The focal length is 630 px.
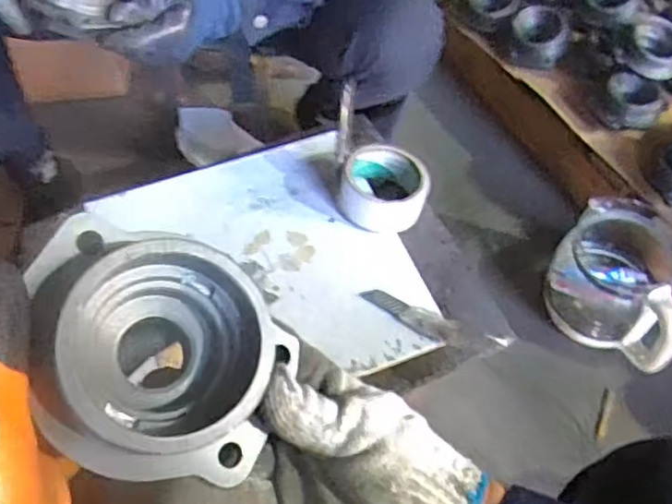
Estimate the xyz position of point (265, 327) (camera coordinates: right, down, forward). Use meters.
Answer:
(-0.030, 0.032, 0.272)

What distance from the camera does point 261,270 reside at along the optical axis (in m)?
0.66

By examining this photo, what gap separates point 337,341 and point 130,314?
355 mm

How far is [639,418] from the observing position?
91.0 cm

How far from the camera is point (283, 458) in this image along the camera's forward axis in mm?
300

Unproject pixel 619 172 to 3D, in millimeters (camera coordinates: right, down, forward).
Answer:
(475, -133, 1038)

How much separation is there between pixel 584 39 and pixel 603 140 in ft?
0.70

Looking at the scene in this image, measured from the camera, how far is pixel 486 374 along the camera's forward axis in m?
0.93

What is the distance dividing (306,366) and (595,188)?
2.833ft

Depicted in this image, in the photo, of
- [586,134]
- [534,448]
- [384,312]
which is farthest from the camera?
[586,134]

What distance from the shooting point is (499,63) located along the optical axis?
1179 mm

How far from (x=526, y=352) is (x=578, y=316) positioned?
97mm

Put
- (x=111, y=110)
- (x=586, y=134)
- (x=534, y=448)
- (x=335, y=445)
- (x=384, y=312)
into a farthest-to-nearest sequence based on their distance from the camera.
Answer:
(x=111, y=110) > (x=586, y=134) > (x=534, y=448) > (x=384, y=312) > (x=335, y=445)

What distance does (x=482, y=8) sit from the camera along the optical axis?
117.7cm

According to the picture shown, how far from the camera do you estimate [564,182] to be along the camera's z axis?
1.09 metres

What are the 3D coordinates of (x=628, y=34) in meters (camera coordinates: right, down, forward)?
(0.482, -0.359, 1.025)

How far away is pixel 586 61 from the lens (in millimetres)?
1120

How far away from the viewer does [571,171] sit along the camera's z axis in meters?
1.07

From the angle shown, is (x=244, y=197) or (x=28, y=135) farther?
(x=28, y=135)

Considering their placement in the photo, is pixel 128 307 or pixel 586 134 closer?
pixel 128 307

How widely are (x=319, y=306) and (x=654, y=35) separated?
78.4 cm

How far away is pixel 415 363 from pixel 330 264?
14.1 cm
